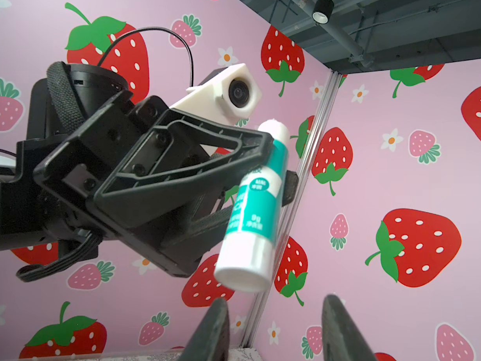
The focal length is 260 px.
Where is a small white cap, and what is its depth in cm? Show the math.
Pixel: (245, 266)
Endpoints: (219, 255), (271, 268)
Size in the image = √((271 − 219)² + (268 − 255)²) = 54 px
Actual size ≈ 1.8 cm
Depth = focal length × actual size ÷ size in the image = 260 × 1.8 ÷ 54 = 8.7 cm
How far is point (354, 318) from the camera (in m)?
0.670
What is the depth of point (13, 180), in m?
0.191
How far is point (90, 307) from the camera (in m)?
0.675
